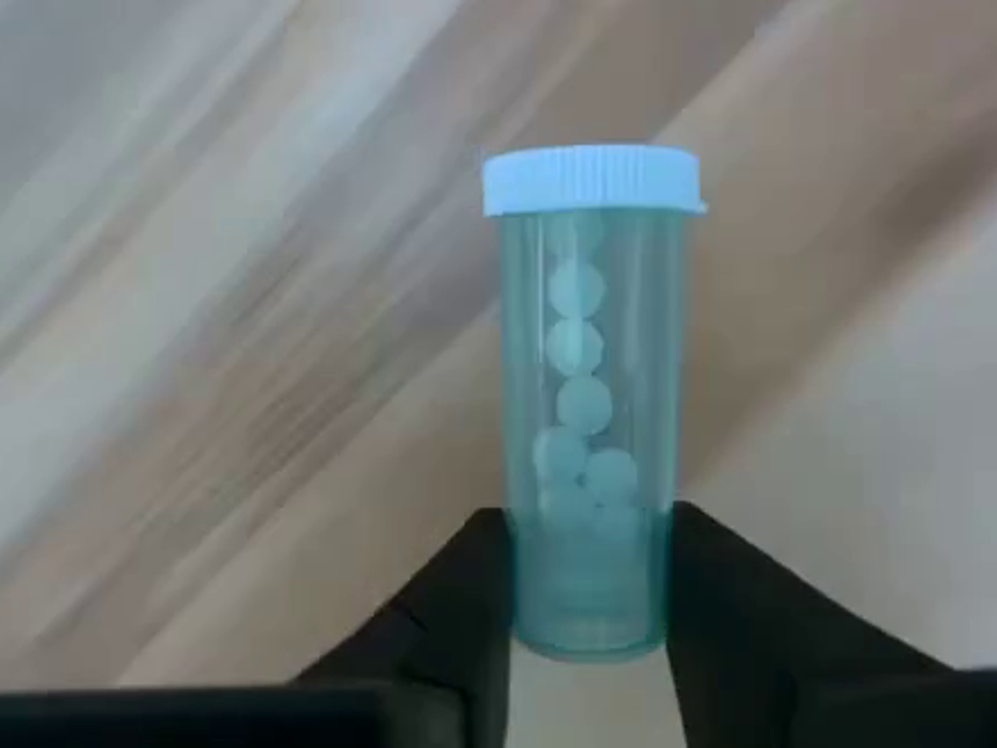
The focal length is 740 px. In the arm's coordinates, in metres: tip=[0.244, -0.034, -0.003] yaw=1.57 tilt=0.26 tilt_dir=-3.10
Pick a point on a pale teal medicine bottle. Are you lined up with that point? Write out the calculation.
Pale teal medicine bottle: at (594, 205)
Where the gripper would land: (575, 543)
Error right in the picture: about 0.000 m
Error up in the picture: about 0.046 m
Picture right, in the arm's axes = (cos(yaw), sin(yaw)) = (cos(1.57), sin(1.57)) = (0.001, 1.000)
Picture up, in the arm's axes = (-sin(yaw), cos(yaw)) = (-1.000, 0.001)
Move = error right * picture right + error up * picture up = 0.000 * (0.001, 1.000) + 0.046 * (-1.000, 0.001) = (-0.046, 0.000) m
New position = tip + move = (0.244, -0.034) + (-0.046, 0.000) = (0.198, -0.034) m
Distance to move = sqrt((-0.046)^2 + 0.000^2) = 0.046 m
Lined up (within 0.02 m)? 0.046 >= 0.02, so no
